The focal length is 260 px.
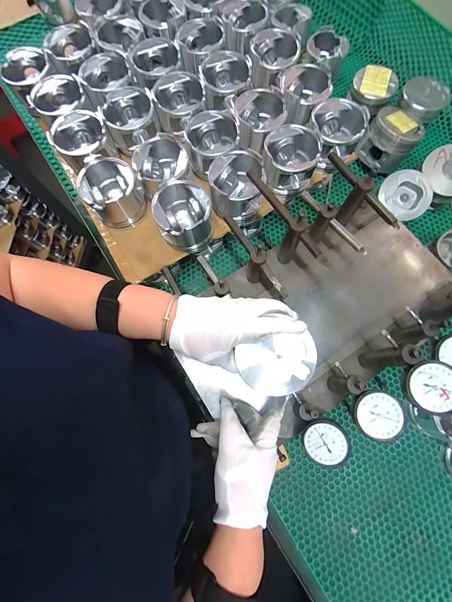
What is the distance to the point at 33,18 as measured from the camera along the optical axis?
0.759m

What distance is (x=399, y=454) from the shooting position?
0.487 meters

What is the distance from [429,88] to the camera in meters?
0.575

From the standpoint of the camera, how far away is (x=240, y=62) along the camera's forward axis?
520mm

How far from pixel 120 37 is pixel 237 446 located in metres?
0.798

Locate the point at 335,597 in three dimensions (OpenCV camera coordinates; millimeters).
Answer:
(181, 490, 435)

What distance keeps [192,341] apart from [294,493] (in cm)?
37.6

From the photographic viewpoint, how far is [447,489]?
46.9cm

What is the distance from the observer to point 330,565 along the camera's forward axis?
44.7cm

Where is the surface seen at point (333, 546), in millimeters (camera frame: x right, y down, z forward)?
(185, 423, 453)

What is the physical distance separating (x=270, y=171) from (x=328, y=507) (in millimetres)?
611

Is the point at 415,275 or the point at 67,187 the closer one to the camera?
the point at 415,275

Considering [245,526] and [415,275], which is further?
[415,275]

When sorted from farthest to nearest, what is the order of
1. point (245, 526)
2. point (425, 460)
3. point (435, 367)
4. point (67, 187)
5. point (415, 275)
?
point (67, 187) > point (425, 460) > point (415, 275) > point (435, 367) > point (245, 526)

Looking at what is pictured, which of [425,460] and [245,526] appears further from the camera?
[425,460]

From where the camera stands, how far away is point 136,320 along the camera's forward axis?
1.009 feet

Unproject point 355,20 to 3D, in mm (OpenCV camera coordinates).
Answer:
(357, -774, 727)

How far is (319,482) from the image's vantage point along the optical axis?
1.553 ft

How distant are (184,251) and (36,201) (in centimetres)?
89.8

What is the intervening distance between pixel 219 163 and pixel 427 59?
676 mm

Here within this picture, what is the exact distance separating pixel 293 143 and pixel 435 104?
0.354m

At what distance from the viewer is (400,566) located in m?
0.445

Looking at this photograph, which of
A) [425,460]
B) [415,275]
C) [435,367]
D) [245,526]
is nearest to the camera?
[245,526]
